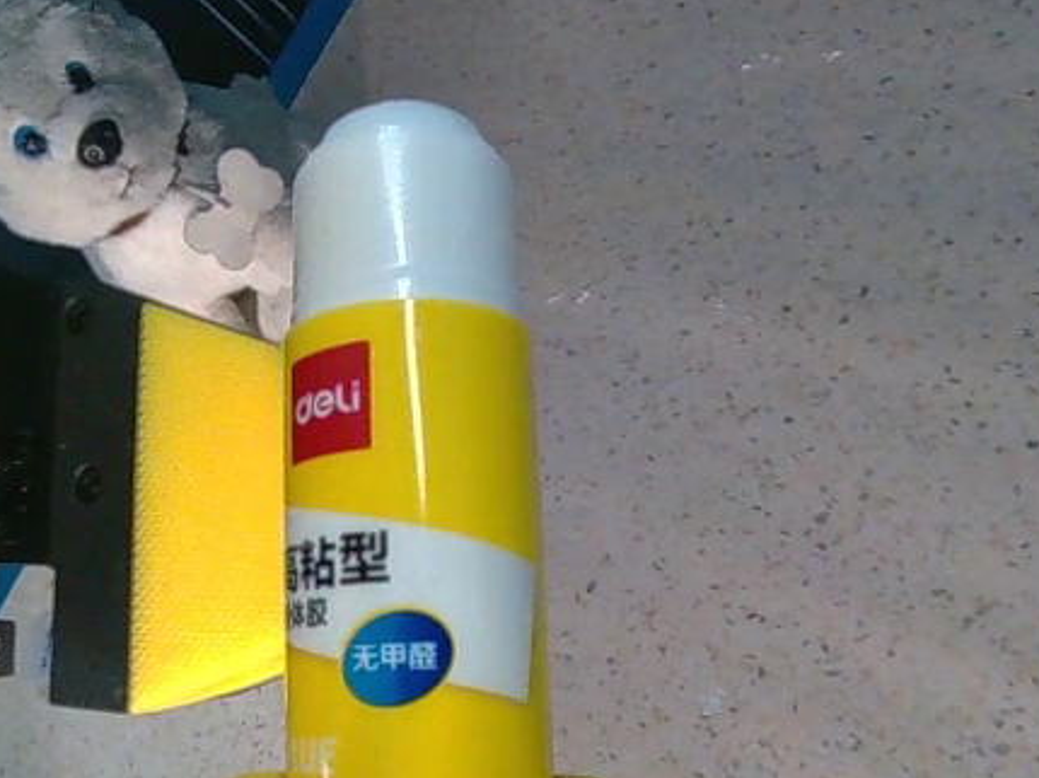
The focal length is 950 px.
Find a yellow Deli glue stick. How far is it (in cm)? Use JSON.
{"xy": [421, 752], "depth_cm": 7.7}
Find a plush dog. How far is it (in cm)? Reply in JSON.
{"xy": [66, 124], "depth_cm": 39.5}
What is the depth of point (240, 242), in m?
0.460
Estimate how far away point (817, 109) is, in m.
0.369
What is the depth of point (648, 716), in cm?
32.1
